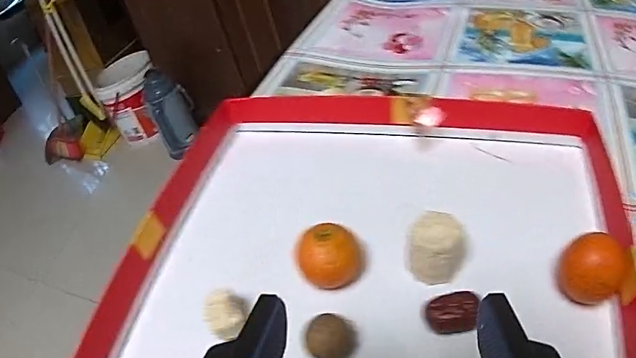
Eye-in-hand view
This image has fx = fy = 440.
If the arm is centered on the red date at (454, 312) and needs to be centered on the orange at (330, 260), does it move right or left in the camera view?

left

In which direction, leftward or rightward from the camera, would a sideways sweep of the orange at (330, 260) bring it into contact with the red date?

rightward

